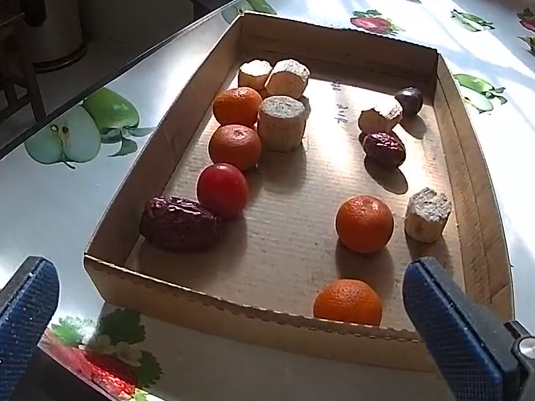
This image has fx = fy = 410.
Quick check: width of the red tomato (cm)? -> 2.9 cm
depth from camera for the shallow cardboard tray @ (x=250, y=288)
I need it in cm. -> 20.2 cm
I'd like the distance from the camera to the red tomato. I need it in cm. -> 22.5 cm
